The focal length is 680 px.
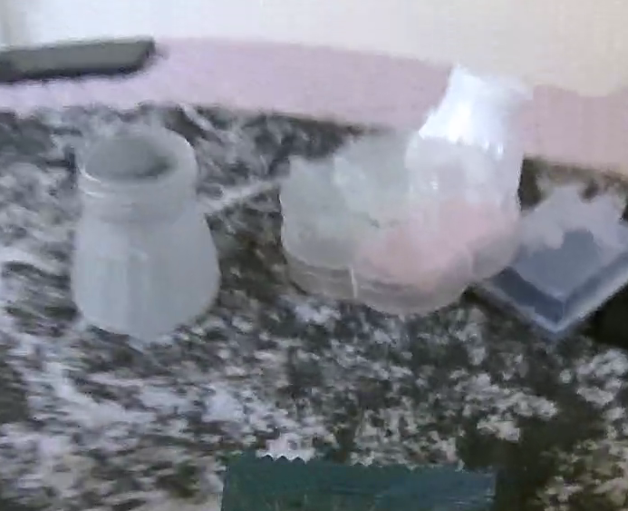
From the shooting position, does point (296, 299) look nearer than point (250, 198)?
Yes

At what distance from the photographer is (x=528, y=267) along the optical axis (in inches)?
10.26

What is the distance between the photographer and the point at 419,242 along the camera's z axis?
0.260 m

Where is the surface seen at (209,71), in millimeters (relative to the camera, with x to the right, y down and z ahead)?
(-77, -138, 488)

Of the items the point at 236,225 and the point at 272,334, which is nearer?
the point at 272,334

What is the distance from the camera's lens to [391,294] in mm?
251

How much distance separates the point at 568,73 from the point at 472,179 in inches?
14.91

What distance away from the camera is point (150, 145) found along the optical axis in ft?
0.798

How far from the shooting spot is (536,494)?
0.639 feet

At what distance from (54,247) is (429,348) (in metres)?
0.165

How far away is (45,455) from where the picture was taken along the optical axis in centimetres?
19.2

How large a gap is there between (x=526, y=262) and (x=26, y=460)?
199 mm

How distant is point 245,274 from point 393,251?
6.1 cm

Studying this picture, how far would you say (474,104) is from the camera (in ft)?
1.010

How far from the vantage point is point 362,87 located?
0.469 m

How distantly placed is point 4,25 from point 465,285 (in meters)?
0.670

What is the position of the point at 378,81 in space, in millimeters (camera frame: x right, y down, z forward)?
(45, -129, 485)

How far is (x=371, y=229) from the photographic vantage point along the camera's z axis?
26.6 centimetres

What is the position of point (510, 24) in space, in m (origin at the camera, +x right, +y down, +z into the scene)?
(0.177, -0.222, 0.591)

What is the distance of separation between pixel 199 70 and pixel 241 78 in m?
0.038

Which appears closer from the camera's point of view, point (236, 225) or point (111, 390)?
point (111, 390)

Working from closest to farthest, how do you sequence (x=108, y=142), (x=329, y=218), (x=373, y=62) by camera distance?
(x=108, y=142) → (x=329, y=218) → (x=373, y=62)

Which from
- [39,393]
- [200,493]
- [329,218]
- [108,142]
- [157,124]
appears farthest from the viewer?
[157,124]
